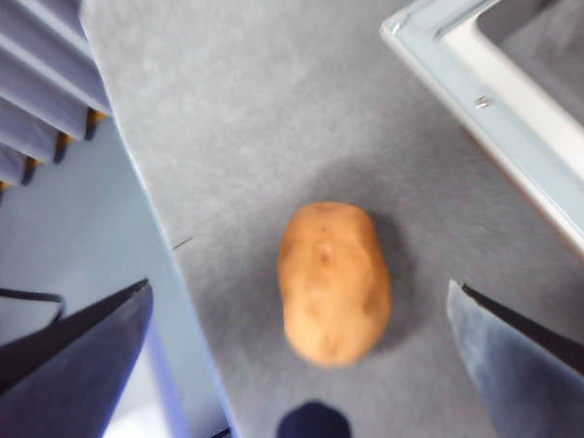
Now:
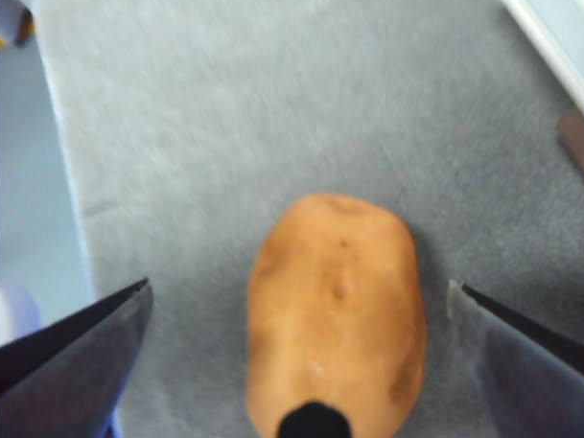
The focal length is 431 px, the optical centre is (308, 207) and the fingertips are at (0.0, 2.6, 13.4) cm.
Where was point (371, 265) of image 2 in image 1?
[340, 238]
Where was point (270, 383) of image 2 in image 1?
[295, 316]
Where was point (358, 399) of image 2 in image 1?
[344, 314]
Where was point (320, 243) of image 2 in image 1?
[310, 231]
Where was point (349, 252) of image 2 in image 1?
[327, 233]
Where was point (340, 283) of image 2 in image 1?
[324, 251]
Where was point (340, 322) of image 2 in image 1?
[327, 273]
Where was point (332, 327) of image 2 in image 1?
[323, 276]
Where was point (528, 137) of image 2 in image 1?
[450, 138]
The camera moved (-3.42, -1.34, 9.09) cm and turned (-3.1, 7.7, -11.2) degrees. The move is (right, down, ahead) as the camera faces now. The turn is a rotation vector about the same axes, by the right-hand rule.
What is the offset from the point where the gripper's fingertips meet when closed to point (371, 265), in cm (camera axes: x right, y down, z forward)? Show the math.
Same point in image 1: (340, 238)
Lens distortion: small
Corrected for the turn = (340, 238) rotated by (3.1, -7.7, 11.2) degrees = (278, 215)
Shift in x = 278 − 371 = -93 px
Pixels from centre = 278 − 308 = -30 px
Depth = (focal length × move right − pixels from centre × move ahead) ÷ shift = (431 × (-3.42) − (-30) × 9.09) ÷ (-93) = (-1474.02 − (-272.7)) ÷ (-93) = -1201.32 ÷ (-93) = 12.9 cm
Right of the camera = (x − centre x) × depth ÷ focal length = (371 − 308) × 12.9 ÷ 431 = 1.9 cm
Down from the camera = (y − centre y) × depth ÷ focal length = (265 − 207) × 12.9 ÷ 431 = 1.7 cm
Offset = (right, down, depth) − fingertips = (1.9, 1.7, 12.9) − (0.0, 2.6, 13.4) = (1.9, -0.9, -0.5) cm
Between the fingers? yes
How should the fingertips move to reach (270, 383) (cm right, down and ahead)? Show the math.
Same point in image 1: (295, 316)
Lens distortion: small
Corrected for the turn = (295, 316) rotated by (3.1, -7.7, 11.2) degrees = (218, 283)
Shift in y = 283 − 383 = -100 px
Pixels from centre = 283 − 207 = 76 px
Depth = (focal length × move down − pixels from centre × move ahead) ÷ shift = (431 × (-1.34) − 76 × 9.09) ÷ (-100) = (-577.54 − 690.84) ÷ (-100) = -1268.38 ÷ (-100) = 12.7 cm
Right of the camera = (x − centre x) × depth ÷ focal length = (270 − 308) × 12.7 ÷ 431 = -1.1 cm
Down from the camera = (y − centre y) × depth ÷ focal length = (383 − 207) × 12.7 ÷ 431 = 5.2 cm
Offset = (right, down, depth) − fingertips = (-1.1, 5.2, 12.7) − (0.0, 2.6, 13.4) = (-1.1, 2.6, -0.7) cm
Between the fingers? no
